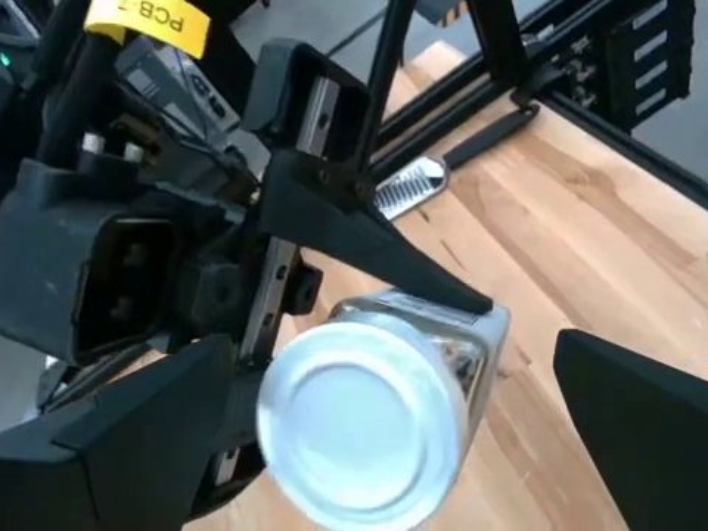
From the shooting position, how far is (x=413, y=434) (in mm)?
91

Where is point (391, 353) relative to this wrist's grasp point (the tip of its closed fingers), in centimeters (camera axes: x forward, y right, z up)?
(-1.6, -0.4, 0.3)

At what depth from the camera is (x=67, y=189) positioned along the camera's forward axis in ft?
0.449

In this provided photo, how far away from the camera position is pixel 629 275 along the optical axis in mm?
384

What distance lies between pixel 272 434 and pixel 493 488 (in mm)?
302

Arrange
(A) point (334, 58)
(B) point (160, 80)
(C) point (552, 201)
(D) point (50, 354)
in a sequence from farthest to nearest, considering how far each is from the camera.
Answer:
1. (A) point (334, 58)
2. (B) point (160, 80)
3. (C) point (552, 201)
4. (D) point (50, 354)

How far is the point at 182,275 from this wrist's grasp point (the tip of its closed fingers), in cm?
9.7

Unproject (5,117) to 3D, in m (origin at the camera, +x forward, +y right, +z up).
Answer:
(0.170, -0.124, 0.053)

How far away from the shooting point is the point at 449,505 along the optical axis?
355mm

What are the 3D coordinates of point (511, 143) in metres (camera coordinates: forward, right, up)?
(0.521, 0.172, 0.133)

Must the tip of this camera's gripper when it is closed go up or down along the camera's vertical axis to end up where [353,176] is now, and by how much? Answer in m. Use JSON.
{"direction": "up", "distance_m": 0.054}

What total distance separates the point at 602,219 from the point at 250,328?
0.356 metres

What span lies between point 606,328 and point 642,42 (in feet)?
1.347

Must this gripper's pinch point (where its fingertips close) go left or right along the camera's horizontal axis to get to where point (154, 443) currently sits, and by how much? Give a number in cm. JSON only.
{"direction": "left", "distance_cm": 4.0}

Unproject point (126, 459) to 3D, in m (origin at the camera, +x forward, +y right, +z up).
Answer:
(0.063, -0.030, -0.026)

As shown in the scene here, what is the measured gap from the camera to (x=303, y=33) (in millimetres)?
2824

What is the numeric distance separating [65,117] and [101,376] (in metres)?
0.574

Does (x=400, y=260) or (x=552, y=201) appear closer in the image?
(x=400, y=260)

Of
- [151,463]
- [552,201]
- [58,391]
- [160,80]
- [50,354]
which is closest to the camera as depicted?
[151,463]

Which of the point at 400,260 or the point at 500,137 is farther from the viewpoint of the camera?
the point at 500,137

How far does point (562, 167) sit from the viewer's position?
1.548 ft

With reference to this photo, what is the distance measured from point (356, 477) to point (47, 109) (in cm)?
17.3

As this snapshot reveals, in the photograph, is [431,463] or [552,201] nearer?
[431,463]

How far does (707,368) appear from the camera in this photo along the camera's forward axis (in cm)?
32.3

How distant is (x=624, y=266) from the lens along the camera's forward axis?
0.389 meters

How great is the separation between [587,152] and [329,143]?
14.35 inches

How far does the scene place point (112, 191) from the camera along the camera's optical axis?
14.9 centimetres
